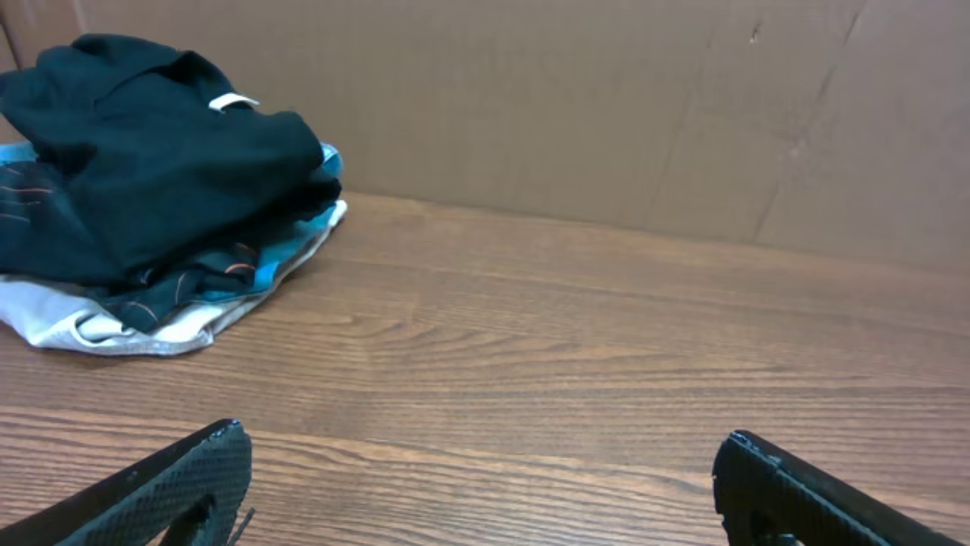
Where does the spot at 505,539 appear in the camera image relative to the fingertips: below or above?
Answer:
In the camera image, the spot at 505,539 is below the fingertips.
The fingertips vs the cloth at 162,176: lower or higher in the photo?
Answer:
The fingertips are lower in the photo.
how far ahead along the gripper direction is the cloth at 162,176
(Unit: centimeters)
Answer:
23.0 cm in the pointing direction.
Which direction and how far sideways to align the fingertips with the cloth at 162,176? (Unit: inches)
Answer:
It's 8.0 in left.
